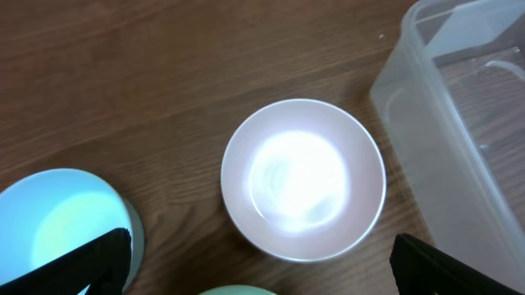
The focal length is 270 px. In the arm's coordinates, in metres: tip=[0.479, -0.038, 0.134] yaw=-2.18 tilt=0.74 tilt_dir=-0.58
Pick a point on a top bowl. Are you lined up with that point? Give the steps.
Top bowl: pixel (303, 179)
Where the gripper would land if lowered straight down: (266, 234)
Gap right in the image ~ 0.032 m
Gap up in the image ~ 0.045 m
Image right, in the arm's axes = (cos(yaw), sin(yaw)) = (cos(-2.18), sin(-2.18)) = (-0.572, -0.820)
Image up, in the arm's axes = (-sin(yaw), cos(yaw)) = (0.820, -0.572)
Move = gap right * image right + gap up * image up = 0.032 * (-0.572, -0.820) + 0.045 * (0.820, -0.572) = (0.019, -0.052) m
New position = tip + move = (0.479, -0.038) + (0.019, -0.052) = (0.498, -0.090) m
Length of the move = sqrt(0.019**2 + (-0.052)**2) = 0.055 m
Lined up (within 0.02 m)? 0.055 >= 0.02, so no
